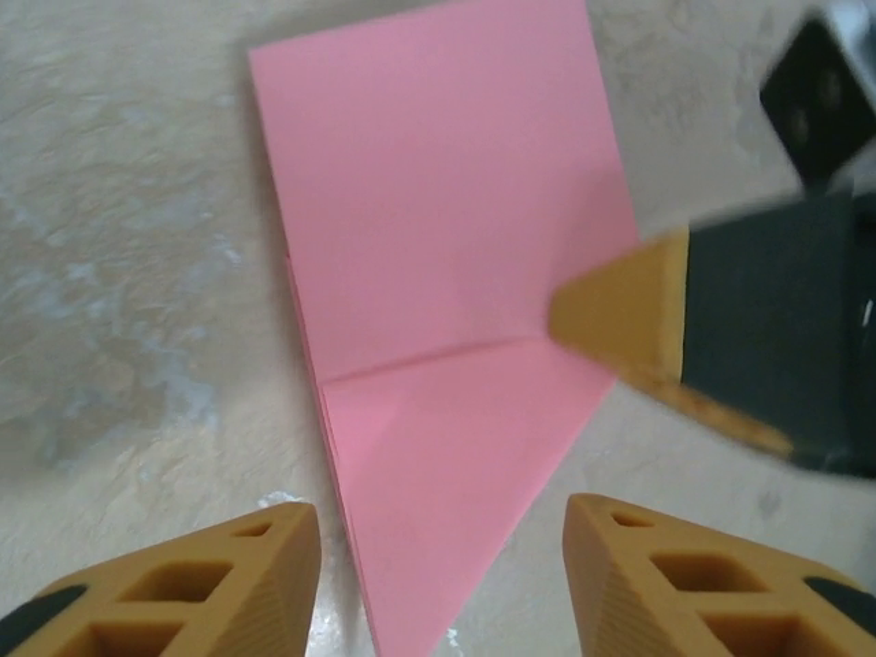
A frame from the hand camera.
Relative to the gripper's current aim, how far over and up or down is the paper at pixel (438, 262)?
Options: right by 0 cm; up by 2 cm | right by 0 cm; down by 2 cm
right by 0 cm; up by 2 cm

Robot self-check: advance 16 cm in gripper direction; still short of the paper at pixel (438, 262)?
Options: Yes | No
No

